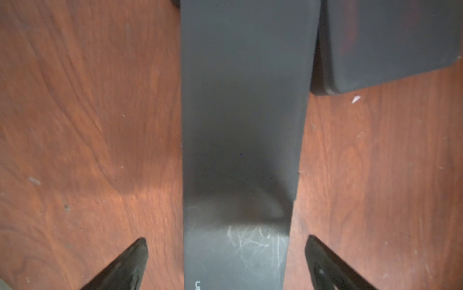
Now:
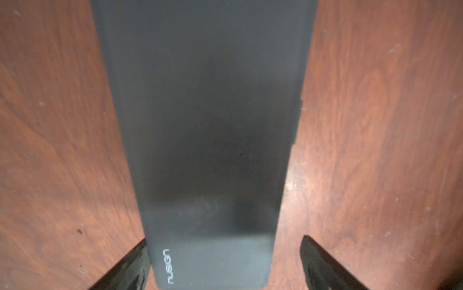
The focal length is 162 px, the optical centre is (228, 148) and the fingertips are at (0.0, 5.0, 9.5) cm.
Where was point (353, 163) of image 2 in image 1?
[344, 211]
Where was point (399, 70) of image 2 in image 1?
[367, 147]
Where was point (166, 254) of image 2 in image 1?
[198, 285]
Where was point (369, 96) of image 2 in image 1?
[349, 163]
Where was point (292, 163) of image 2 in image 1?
[296, 211]
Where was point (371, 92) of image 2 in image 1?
[350, 161]
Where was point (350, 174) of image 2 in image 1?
[344, 220]
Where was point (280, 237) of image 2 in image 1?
[290, 276]
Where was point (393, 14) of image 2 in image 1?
[355, 115]
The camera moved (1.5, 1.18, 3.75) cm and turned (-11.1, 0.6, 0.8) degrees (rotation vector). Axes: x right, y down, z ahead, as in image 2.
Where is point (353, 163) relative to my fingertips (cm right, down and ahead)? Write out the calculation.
Match in image 1: (344, 211)
Lens distortion: small, but non-square pixels can throw off triangulation
Estimated depth ≈ 10.5 cm
Right of the camera = (x − centre x) × depth / focal length = (353 − 228) × 10.5 / 162 = 8.1 cm
Down from the camera = (y − centre y) × depth / focal length = (163 − 148) × 10.5 / 162 = 1.0 cm
From the fingertips = (right, down, depth) − fingertips = (8.1, 1.0, 10.5) − (0.0, 5.0, 9.5) = (8.1, -4.0, 1.0) cm
Would closing now pinch that exact spot? no
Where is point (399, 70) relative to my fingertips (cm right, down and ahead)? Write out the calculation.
Match in image 1: (367, 147)
Lens distortion: small, but non-square pixels can throw off triangulation
Estimated depth ≈ 8.5 cm
Right of the camera ≈ 9.0 cm
Down from the camera ≈ -3.9 cm
From the fingertips = (right, down, depth) − fingertips = (9.0, -3.9, 8.5) − (0.0, 5.0, 9.5) = (9.0, -8.9, -1.0) cm
Would closing now pinch that exact spot? no
